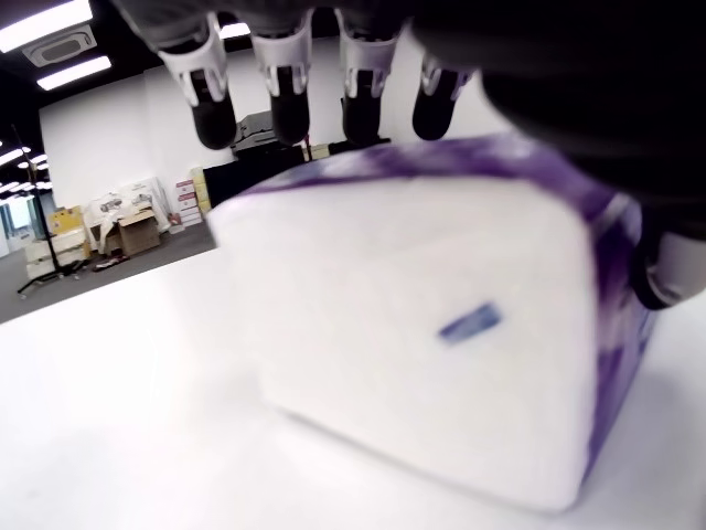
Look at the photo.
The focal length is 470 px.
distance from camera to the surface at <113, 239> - 4.80 m
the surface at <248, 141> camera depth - 4.90 m
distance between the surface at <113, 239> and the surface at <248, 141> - 1.94 m
